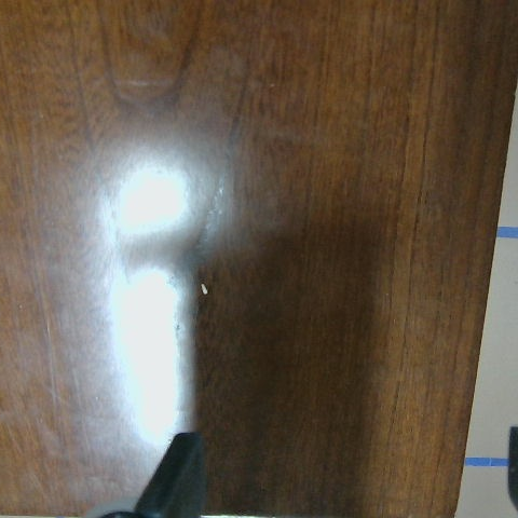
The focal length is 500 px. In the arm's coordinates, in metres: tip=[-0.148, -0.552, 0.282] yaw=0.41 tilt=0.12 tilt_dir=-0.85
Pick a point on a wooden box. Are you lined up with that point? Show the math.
Wooden box: at (290, 216)
Going straight down, the gripper lands at: (334, 344)
Error right in the image ≈ -0.019 m
Error up in the image ≈ 0.062 m
Image right, in the arm's axes = (cos(yaw), sin(yaw)) = (cos(0.41), sin(0.41)) = (0.917, 0.399)
Image up, in the arm's axes = (-sin(yaw), cos(yaw)) = (-0.399, 0.917)
Move = error right * image right + error up * image up = -0.019 * (0.917, 0.399) + 0.062 * (-0.399, 0.917) = (-0.042, 0.049) m
Goal = tip + move = (-0.148, -0.552) + (-0.042, 0.049) = (-0.190, -0.503) m
Length of the move = sqrt((-0.042)^2 + 0.049^2) = 0.065 m
Lined up (within 0.02 m)? 0.065 >= 0.02, so no
